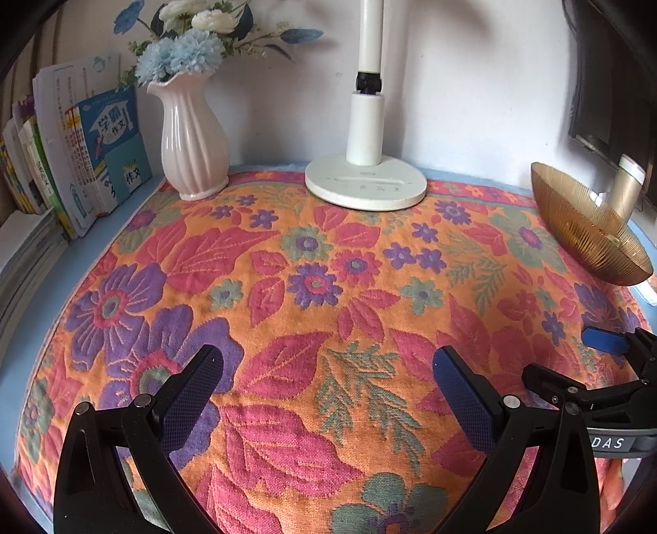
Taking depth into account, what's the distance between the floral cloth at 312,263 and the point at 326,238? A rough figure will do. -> They're about 34 millimeters apart.
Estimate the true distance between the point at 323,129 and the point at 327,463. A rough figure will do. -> Approximately 415 millimeters.
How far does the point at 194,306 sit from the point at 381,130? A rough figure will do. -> Around 295 millimeters, point to point.
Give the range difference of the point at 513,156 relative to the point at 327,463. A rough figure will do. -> 250 millimeters behind.
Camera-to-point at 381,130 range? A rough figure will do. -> About 285 millimeters from the camera.
